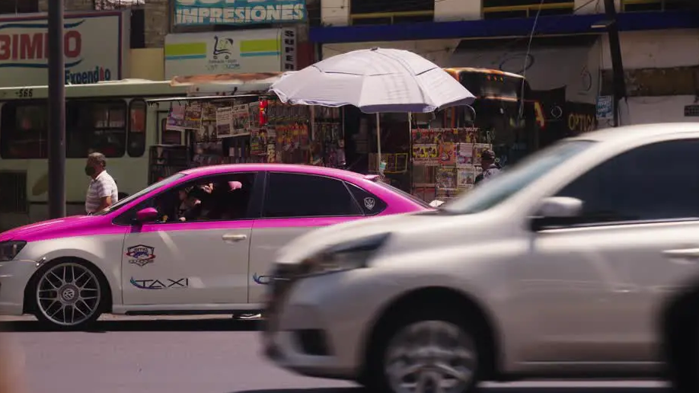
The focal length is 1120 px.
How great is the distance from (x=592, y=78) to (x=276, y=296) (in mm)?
19376

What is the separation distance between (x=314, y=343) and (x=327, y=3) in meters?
21.7

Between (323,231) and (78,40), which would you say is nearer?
(323,231)

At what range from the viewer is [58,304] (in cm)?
982

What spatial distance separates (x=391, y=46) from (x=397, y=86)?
512 inches

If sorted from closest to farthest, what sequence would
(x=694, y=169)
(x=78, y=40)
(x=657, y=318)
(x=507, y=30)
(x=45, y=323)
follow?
(x=657, y=318) → (x=694, y=169) → (x=45, y=323) → (x=507, y=30) → (x=78, y=40)

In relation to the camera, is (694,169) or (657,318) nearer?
(657,318)

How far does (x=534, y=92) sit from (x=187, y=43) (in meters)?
9.29

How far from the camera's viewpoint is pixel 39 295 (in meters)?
9.76

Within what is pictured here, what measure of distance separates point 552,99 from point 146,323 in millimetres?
15475

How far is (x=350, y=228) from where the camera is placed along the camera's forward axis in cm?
626

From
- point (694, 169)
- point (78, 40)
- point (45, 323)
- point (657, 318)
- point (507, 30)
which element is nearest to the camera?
point (657, 318)

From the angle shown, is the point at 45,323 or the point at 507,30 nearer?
the point at 45,323

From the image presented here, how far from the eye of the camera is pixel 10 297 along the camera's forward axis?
919 centimetres

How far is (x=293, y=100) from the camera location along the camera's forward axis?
14009 mm

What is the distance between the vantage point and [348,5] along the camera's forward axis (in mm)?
27064

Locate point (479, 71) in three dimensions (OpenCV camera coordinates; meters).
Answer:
(1.84, -1.76, 15.86)

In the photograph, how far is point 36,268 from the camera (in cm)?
971

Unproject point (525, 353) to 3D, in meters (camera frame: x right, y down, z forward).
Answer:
(0.92, 0.82, 5.85)

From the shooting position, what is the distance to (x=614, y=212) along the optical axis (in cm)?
589

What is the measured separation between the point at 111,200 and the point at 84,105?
684 cm

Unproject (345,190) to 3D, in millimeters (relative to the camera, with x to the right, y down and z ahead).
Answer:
(-35, -49, 9558)

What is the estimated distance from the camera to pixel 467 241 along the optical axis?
5.97 metres
